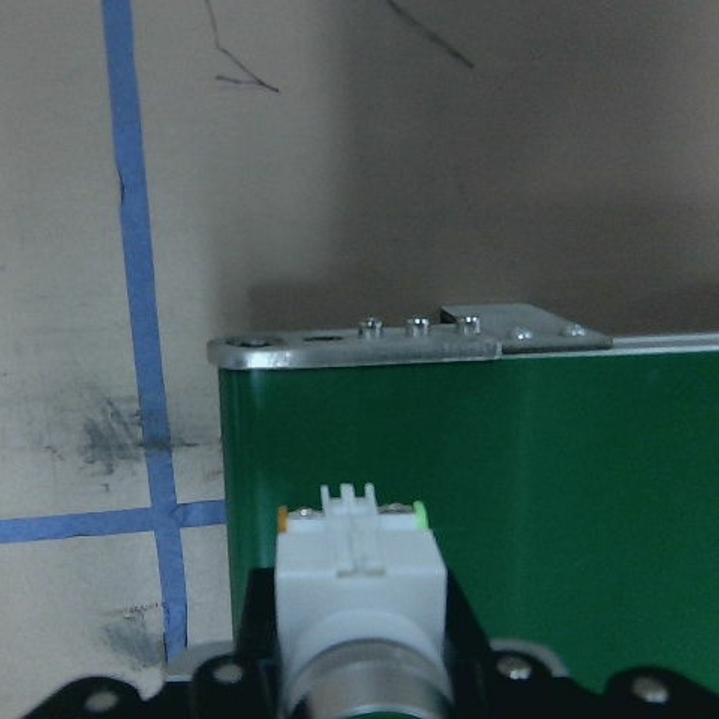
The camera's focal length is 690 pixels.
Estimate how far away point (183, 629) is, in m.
0.286
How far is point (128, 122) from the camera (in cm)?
24.4
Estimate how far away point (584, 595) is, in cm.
21.5
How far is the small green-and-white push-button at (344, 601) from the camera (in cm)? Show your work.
Real span ≈ 3.0 cm
Opposite edges: (274, 604), (445, 599)
Span in the image = sqrt((445 - 274)^2 + (604 - 599)^2) = 171 px
Distance from the camera = focal length * real span / span in the image = 690 * 3.0 / 171 = 12.1 cm
